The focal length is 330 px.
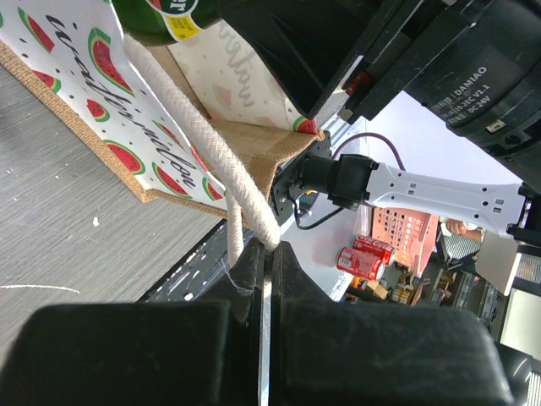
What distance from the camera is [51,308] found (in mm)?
34

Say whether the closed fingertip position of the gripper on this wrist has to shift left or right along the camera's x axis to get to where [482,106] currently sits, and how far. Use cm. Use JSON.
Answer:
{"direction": "right", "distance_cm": 9.0}

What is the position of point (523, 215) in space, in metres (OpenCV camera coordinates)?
(0.299, 0.012, 0.386)

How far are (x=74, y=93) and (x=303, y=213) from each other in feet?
1.588

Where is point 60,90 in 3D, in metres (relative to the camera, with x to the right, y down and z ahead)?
(-0.163, -0.088, 0.253)

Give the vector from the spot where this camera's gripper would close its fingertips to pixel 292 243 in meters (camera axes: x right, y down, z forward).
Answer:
(0.047, 0.060, 0.515)

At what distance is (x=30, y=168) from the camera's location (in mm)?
263

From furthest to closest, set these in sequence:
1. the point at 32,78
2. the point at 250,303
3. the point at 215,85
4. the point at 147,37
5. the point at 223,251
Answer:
the point at 223,251, the point at 215,85, the point at 32,78, the point at 147,37, the point at 250,303

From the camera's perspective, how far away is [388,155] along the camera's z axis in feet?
2.805

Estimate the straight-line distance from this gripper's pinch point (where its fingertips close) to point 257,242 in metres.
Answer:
0.018

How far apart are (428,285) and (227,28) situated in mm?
4318

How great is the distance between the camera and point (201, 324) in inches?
1.28

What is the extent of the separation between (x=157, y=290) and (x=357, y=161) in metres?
0.352

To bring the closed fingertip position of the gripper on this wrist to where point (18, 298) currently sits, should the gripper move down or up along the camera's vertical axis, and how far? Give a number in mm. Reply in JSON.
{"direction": "down", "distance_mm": 63}

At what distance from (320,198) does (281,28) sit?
57.6cm

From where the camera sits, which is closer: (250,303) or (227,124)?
(250,303)

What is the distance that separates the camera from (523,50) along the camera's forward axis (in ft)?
0.398

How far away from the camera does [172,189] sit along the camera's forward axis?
1.005 ft

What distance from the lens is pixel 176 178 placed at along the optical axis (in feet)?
0.905

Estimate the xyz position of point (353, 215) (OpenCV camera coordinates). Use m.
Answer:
(0.234, 0.030, 0.929)

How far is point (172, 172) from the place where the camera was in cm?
27.2

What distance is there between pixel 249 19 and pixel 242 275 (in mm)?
133

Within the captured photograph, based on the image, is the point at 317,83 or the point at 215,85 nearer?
the point at 317,83

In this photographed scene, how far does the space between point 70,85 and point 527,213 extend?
1.583 feet

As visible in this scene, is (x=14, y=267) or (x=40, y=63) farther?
(x=14, y=267)

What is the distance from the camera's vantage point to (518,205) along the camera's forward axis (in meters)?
0.379

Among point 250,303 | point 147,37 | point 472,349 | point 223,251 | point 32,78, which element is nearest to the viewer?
point 472,349
